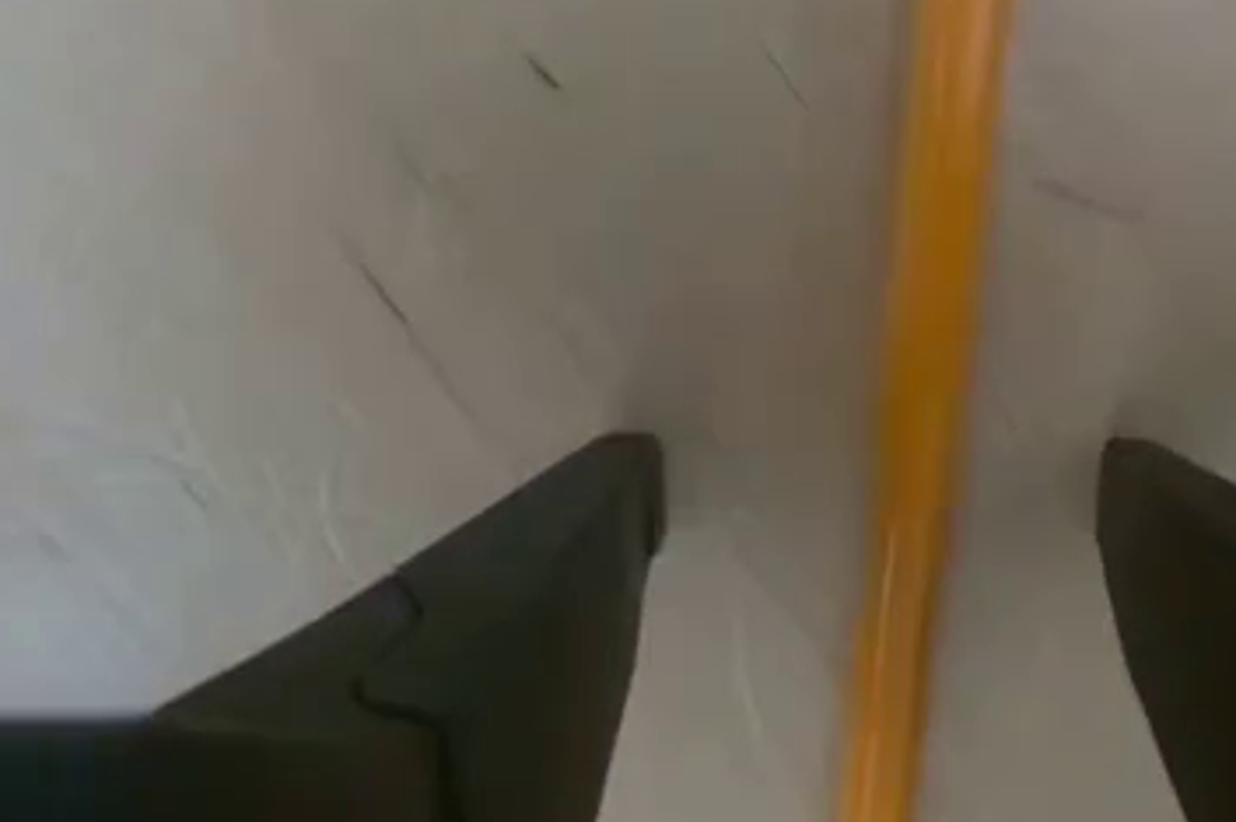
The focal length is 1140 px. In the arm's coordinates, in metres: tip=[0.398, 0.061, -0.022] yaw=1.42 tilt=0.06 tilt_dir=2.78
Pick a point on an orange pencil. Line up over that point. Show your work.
Orange pencil: pixel (926, 278)
Going straight down, the gripper lands at: (873, 483)
Gap right in the picture ≈ 0.001 m
Gap up in the picture ≈ 0.024 m
Picture right, in the arm's axes = (cos(yaw), sin(yaw)) = (cos(1.42), sin(1.42)) = (0.150, 0.989)
Picture up, in the arm's axes = (-sin(yaw), cos(yaw)) = (-0.989, 0.150)
Move = gap right × picture right + gap up × picture up = 0.001 × (0.150, 0.989) + 0.024 × (-0.989, 0.150) = (-0.024, 0.005) m
Goal = tip + move = (0.398, 0.061) + (-0.024, 0.005) = (0.374, 0.066) m
Distance to move = √((-0.024)² + 0.005²) = 0.025 m
Lined up to begin with (within 0.02 m)? 0.025 ≥ 0.02, so no
